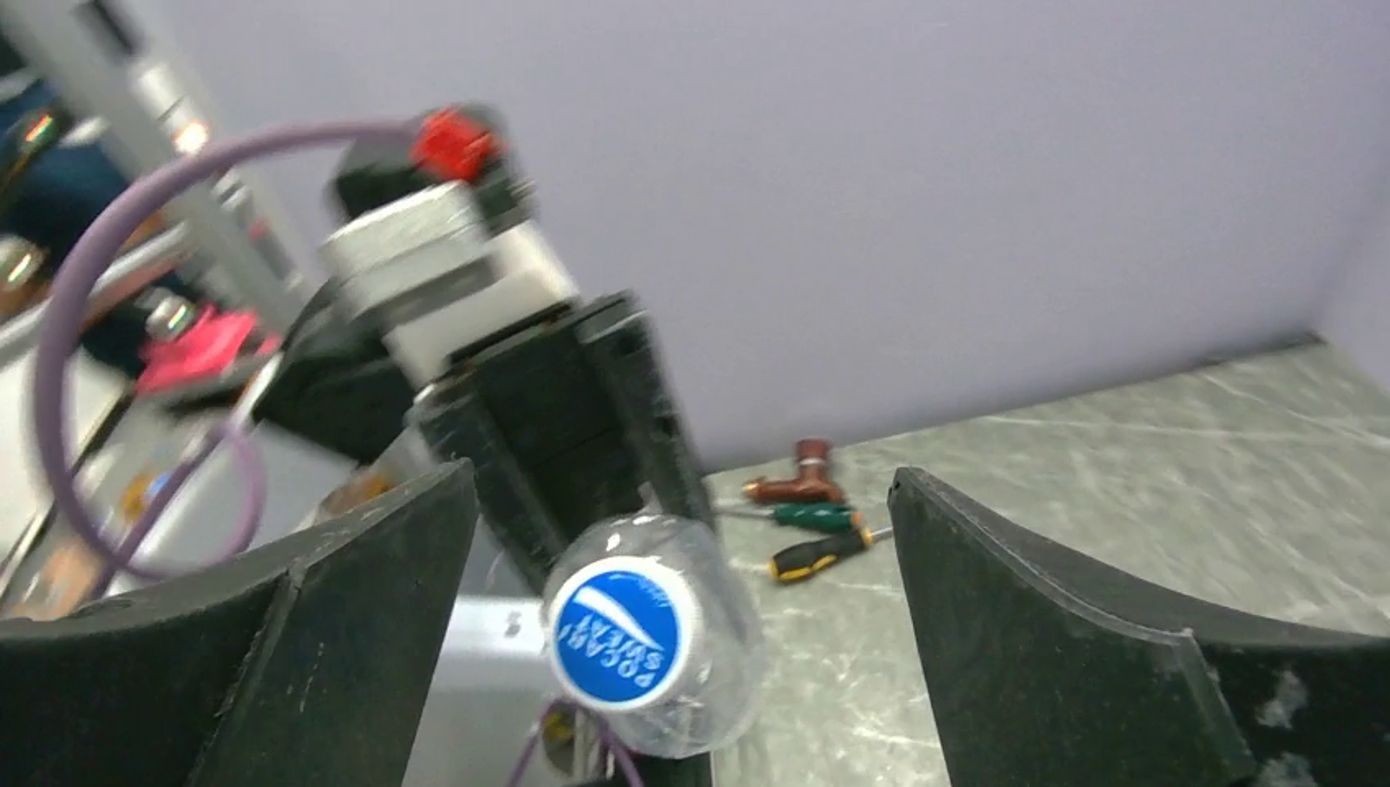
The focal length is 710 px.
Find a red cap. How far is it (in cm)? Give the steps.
Position in the image: (456, 146)
Opposite edges: (422, 128), (484, 165)
Span in pixels = √((484 - 422)² + (165 - 128)²) = 72 px
True span ≈ 2.2 cm
Depth = focal length · true span / span in pixels = 710 · 2.2 / 72 = 21.7 cm
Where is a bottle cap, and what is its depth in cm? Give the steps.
Position in the image: (625, 622)
Opposite edges: (623, 556), (623, 710)
Span in pixels = 710 - 556 = 154 px
True span ≈ 3.0 cm
Depth = focal length · true span / span in pixels = 710 · 3.0 / 154 = 13.8 cm
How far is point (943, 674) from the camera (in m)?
0.115
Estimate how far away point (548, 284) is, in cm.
23.9
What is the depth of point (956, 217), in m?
0.657
